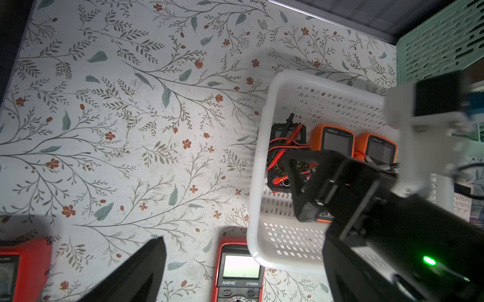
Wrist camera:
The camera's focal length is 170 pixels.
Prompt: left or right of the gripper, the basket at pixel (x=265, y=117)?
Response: right

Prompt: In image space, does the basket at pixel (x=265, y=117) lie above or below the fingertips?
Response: above

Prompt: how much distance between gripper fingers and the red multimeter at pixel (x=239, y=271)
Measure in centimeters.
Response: ~23.8 centimeters

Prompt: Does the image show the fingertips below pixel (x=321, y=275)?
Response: no

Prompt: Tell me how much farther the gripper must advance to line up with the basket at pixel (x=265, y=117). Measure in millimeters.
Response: ~171 millimeters

